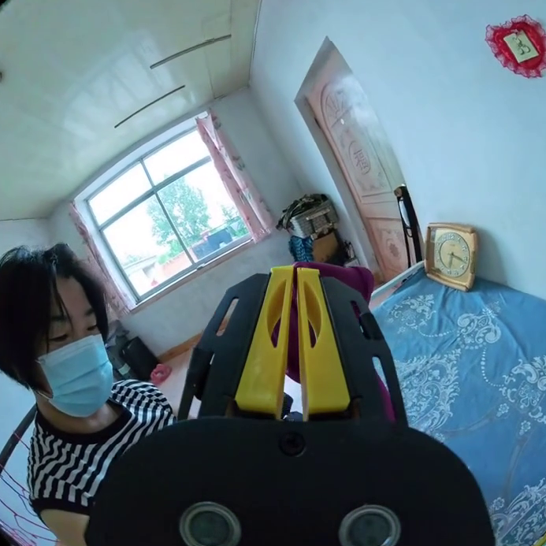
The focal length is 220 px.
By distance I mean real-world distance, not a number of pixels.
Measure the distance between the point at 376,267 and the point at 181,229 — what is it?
3.268 meters

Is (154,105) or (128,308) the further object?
(128,308)

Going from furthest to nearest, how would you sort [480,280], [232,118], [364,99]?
1. [232,118]
2. [364,99]
3. [480,280]

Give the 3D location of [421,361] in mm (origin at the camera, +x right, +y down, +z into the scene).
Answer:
(700, 422, 845)

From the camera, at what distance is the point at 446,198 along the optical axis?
104.4 centimetres

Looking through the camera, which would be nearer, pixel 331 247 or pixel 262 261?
pixel 331 247

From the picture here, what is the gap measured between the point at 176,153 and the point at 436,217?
4.057 meters

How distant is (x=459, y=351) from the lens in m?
0.752

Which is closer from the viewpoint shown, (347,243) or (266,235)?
(347,243)

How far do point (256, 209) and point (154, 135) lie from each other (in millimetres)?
2333

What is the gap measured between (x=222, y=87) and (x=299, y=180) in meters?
2.098

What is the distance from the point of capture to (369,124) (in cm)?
144.5

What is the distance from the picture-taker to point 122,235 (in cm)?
368.7

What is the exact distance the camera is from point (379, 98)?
1.081m

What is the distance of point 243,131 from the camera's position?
128.80 inches

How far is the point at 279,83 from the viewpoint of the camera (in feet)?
7.202

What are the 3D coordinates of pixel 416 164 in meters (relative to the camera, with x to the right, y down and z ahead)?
(0.920, -0.715, 1.140)

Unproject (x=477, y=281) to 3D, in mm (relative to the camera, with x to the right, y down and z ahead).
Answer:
(1275, 53, 1002)

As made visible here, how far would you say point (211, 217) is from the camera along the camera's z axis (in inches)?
147.33

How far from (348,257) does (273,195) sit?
5.204 feet

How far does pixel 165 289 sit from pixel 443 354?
160.79 inches

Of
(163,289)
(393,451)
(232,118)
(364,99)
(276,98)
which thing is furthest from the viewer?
(163,289)

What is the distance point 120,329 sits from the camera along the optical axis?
387.5 cm
